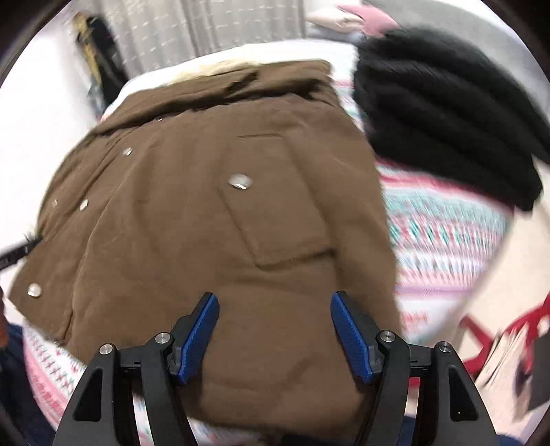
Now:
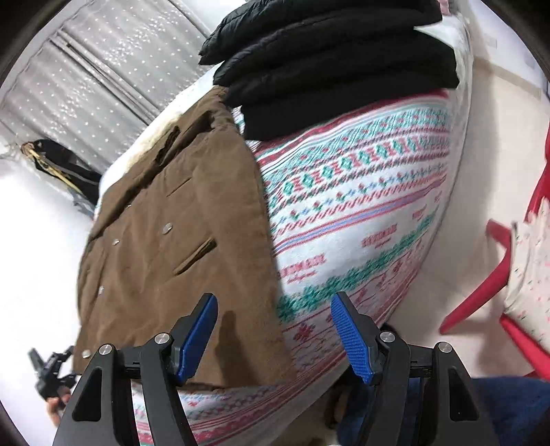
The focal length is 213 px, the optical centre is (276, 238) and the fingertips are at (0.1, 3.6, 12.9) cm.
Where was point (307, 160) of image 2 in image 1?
[429, 209]
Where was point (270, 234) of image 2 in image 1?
[395, 267]
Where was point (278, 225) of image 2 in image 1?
[402, 263]
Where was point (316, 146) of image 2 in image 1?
[435, 200]
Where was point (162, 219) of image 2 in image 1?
[229, 163]
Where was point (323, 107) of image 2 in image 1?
[444, 163]
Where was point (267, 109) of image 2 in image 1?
[401, 128]
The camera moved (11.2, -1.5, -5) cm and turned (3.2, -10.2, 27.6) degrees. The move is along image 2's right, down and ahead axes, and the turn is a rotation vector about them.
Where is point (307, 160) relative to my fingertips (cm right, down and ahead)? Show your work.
Same point in image 1: (429, 209)
Lens distortion: too large to triangulate
Depth ≈ 18.1 cm
Right of the camera ≈ 2.8 cm
Down from the camera ≈ -7.1 cm
Offset = (right, down, depth) − fingertips = (2.8, -7.1, 18.1) − (0.1, 3.6, 12.9) = (2.7, -10.7, 5.2) cm
Between the fingers? no
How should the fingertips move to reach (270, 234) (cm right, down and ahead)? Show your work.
Same point in image 1: (395, 267)
Lens distortion: noticeable, but triangulation still works here
Corrected for the turn = (395, 267) rotated by (-3.2, 10.2, -27.6) degrees = (453, 207)
Shift in x = 453 − 270 = 183 px
Pixels from centre = 453 − 276 = 177 px
Depth = (focal length × move right − pixels from centre × move ahead) / shift = (213 × 11.2 − 177 × (-5)) / 183 = (2385.6 − (-885)) / 183 = 3270.6 / 183 = 17.9 cm
Right of the camera = (x − centre x) × depth / focal length = (270 − 276) × 17.9 / 213 = -0.5 cm
Down from the camera = (y − centre y) × depth / focal length = (234 − 238) × 17.9 / 213 = -0.3 cm
Offset = (right, down, depth) − fingertips = (-0.5, -0.3, 17.9) − (0.1, 3.6, 12.9) = (-0.6, -3.9, 5.0) cm
Between the fingers? no
